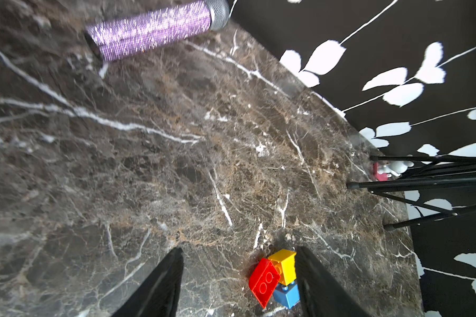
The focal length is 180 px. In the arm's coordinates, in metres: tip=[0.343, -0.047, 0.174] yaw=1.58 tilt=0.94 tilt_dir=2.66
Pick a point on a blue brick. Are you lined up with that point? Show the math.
Blue brick: at (285, 294)
Spot straight below the gripper: (166, 233)
Error right in the image ≈ 0.169 m
Error up in the image ≈ -0.082 m
Image right, in the arm's axes = (cos(yaw), sin(yaw)) = (cos(1.58), sin(1.58)) = (-0.009, 1.000)
Image up, in the arm's axes = (-sin(yaw), cos(yaw)) = (-1.000, -0.009)
Move = error right * image right + error up * image up = 0.169 * (-0.009, 1.000) + (-0.082) * (-1.000, -0.009) = (0.080, 0.170) m
Target = tip + move = (0.343, -0.047) + (0.080, 0.170) = (0.423, 0.123) m
Distance to move = sqrt(0.080^2 + 0.170^2) = 0.188 m
Lined up (within 0.02 m)? 0.188 >= 0.02, so no
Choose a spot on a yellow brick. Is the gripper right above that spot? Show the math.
Yellow brick: at (282, 259)
Spot straight below the gripper: (166, 233)
Error right in the image ≈ 0.171 m
Error up in the image ≈ -0.040 m
Image right, in the arm's axes = (cos(yaw), sin(yaw)) = (cos(1.58), sin(1.58)) = (-0.009, 1.000)
Image up, in the arm's axes = (-sin(yaw), cos(yaw)) = (-1.000, -0.009)
Move = error right * image right + error up * image up = 0.171 * (-0.009, 1.000) + (-0.040) * (-1.000, -0.009) = (0.038, 0.171) m
Target = tip + move = (0.343, -0.047) + (0.038, 0.171) = (0.381, 0.124) m
Distance to move = sqrt(0.038^2 + 0.171^2) = 0.175 m
Lined up (within 0.02 m)? 0.175 >= 0.02, so no
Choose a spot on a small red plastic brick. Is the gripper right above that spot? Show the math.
Small red plastic brick: at (264, 279)
Spot straight below the gripper: (166, 233)
Error right in the image ≈ 0.139 m
Error up in the image ≈ -0.061 m
Image right, in the arm's axes = (cos(yaw), sin(yaw)) = (cos(1.58), sin(1.58)) = (-0.009, 1.000)
Image up, in the arm's axes = (-sin(yaw), cos(yaw)) = (-1.000, -0.009)
Move = error right * image right + error up * image up = 0.139 * (-0.009, 1.000) + (-0.061) * (-1.000, -0.009) = (0.060, 0.140) m
Target = tip + move = (0.343, -0.047) + (0.060, 0.140) = (0.403, 0.093) m
Distance to move = sqrt(0.060^2 + 0.140^2) = 0.152 m
Lined up (within 0.02 m)? 0.152 >= 0.02, so no
